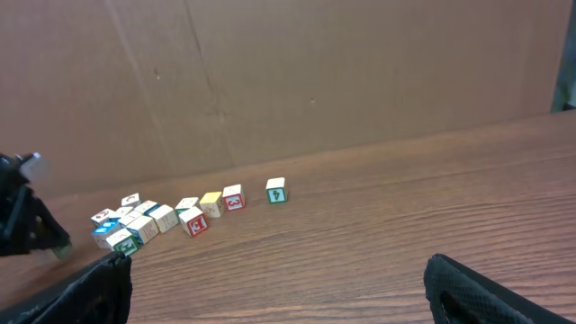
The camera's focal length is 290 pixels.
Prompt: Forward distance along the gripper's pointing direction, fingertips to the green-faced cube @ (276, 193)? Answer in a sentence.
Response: The forward distance from the fingertips along the approach axis to the green-faced cube @ (276, 193) is 13.4 inches.

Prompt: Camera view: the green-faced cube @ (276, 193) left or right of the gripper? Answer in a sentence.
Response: Relative to the end effector, the green-faced cube @ (276, 193) falls on the left.

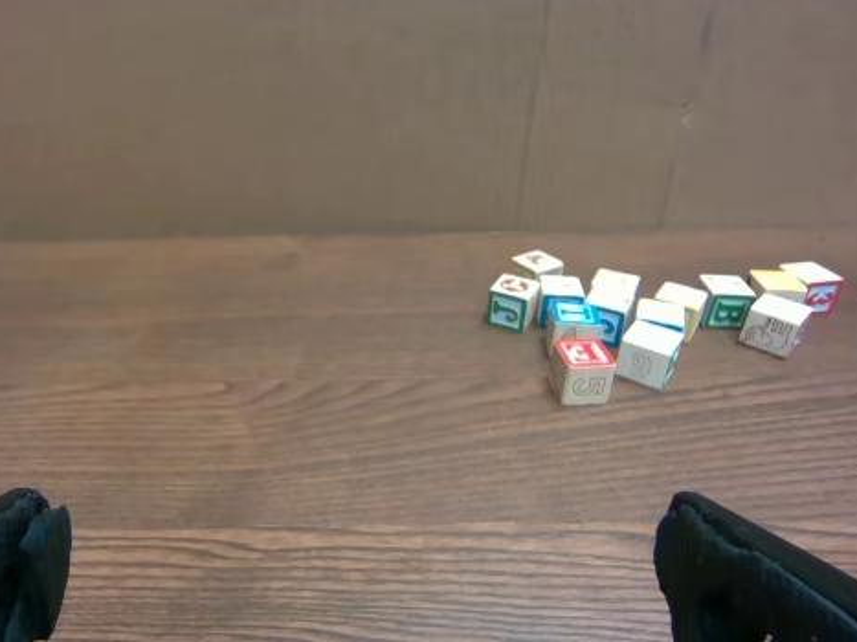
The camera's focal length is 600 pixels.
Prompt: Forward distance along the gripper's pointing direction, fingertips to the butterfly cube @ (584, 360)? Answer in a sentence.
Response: The forward distance from the fingertips along the approach axis to the butterfly cube @ (584, 360) is 9.3 inches.

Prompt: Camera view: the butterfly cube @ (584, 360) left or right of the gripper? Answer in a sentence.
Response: Relative to the end effector, the butterfly cube @ (584, 360) falls on the right.

